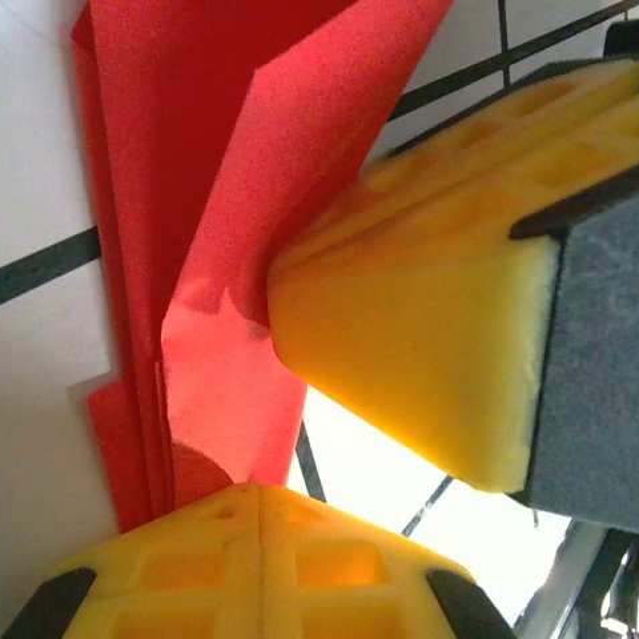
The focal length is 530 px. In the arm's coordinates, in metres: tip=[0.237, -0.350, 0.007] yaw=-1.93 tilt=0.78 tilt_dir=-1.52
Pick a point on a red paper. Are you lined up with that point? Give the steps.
Red paper: at (304, 96)
Going straight down, the gripper lands at: (246, 511)
Error right in the image: about 0.001 m
Error up in the image: about 0.069 m
Image right, in the arm's axes = (cos(yaw), sin(yaw)) = (cos(-1.93), sin(-1.93)) = (-0.352, -0.936)
Image up, in the arm's axes = (-sin(yaw), cos(yaw)) = (0.936, -0.352)
Move = error right * image right + error up * image up = 0.001 * (-0.352, -0.936) + 0.069 * (0.936, -0.352) = (0.064, -0.025) m
Goal = tip + move = (0.237, -0.350) + (0.064, -0.025) = (0.301, -0.375) m
Length of the move = sqrt(0.064^2 + (-0.025)^2) = 0.069 m
Lined up (within 0.02 m)? 0.069 >= 0.02, so no
